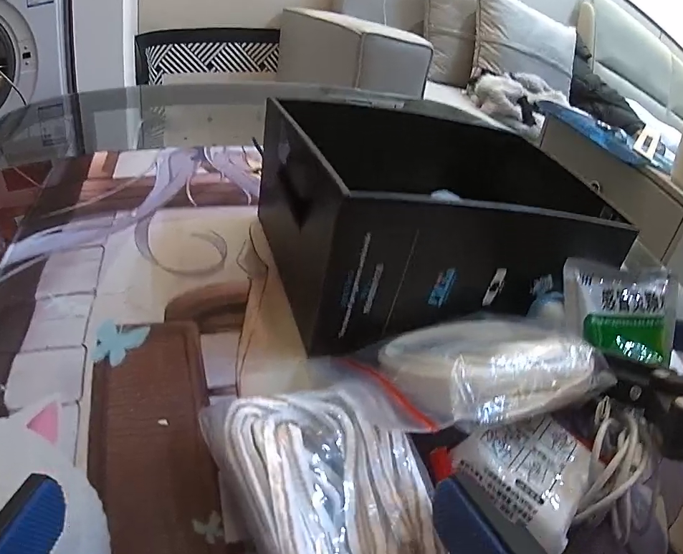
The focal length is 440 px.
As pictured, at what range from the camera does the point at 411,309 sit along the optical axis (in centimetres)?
17.9

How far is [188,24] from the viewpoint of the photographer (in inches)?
53.50

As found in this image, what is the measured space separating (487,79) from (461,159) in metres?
1.10

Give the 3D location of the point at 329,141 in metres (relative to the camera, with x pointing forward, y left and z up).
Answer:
(0.246, 0.005, 0.078)

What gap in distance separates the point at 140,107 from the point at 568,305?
0.46 m

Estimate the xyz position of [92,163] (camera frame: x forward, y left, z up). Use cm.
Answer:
(29.7, 18.7, 9.6)

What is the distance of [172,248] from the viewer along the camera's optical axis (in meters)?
0.22

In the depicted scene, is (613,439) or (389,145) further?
(389,145)

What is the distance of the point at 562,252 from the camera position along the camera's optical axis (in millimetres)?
190

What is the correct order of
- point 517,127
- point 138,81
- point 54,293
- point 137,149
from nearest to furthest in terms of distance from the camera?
point 54,293 → point 137,149 → point 517,127 → point 138,81

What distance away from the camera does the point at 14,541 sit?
5.8 cm

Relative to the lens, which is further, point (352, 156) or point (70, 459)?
point (352, 156)

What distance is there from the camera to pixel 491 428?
5.32 inches

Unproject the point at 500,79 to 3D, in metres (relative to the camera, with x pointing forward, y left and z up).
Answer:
(1.158, -0.490, 0.590)

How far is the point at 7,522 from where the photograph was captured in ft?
0.20

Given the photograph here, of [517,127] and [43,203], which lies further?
[517,127]

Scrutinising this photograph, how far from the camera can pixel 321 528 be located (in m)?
0.10

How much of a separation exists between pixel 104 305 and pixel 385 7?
1617 millimetres

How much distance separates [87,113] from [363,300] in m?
0.42

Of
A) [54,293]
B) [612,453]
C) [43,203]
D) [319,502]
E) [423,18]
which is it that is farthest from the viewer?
[423,18]

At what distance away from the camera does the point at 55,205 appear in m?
0.24

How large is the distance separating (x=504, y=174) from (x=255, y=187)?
174 millimetres

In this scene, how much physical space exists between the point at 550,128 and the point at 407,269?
3.047ft
